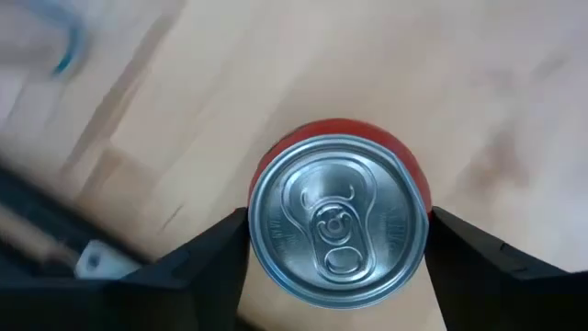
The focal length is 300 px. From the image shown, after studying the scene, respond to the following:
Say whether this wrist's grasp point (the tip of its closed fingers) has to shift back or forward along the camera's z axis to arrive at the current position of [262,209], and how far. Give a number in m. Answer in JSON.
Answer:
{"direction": "back", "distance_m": 0.018}

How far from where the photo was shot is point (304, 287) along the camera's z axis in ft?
0.305

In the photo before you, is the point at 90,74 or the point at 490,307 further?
the point at 90,74

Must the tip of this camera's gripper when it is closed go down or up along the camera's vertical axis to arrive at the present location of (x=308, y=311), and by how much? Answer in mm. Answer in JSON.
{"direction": "down", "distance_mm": 96}

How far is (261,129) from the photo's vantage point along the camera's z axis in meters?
0.219

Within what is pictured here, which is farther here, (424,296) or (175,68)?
(424,296)

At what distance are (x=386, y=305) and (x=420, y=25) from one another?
0.211m

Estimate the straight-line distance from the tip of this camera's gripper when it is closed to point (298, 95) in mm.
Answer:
127

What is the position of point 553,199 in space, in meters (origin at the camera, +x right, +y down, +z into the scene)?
(0.190, 0.022, 0.218)

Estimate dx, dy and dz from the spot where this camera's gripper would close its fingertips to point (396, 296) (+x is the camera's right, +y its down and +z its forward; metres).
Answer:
(0.069, 0.083, 0.126)

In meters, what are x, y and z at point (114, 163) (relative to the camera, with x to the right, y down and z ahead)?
(-0.141, -0.004, 0.228)

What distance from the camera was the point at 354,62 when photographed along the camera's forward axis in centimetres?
20.9

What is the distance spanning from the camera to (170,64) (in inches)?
8.45

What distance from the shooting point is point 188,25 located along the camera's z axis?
210 millimetres

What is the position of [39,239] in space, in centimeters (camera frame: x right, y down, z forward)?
(-20.7, 5.7, 23.7)

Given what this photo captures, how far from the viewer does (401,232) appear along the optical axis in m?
0.088

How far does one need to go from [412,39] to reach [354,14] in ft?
0.145

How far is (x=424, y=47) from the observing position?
0.205 meters

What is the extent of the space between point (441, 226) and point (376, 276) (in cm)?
2.5

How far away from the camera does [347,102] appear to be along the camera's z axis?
0.213 metres

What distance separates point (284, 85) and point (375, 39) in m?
0.071

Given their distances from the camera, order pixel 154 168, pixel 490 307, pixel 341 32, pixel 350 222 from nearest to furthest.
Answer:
pixel 490 307 → pixel 350 222 → pixel 341 32 → pixel 154 168

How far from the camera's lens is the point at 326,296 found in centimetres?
9.3

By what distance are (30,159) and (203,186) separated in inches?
5.44

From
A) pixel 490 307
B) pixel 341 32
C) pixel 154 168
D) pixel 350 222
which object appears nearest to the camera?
pixel 490 307

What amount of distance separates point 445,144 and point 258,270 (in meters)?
0.171
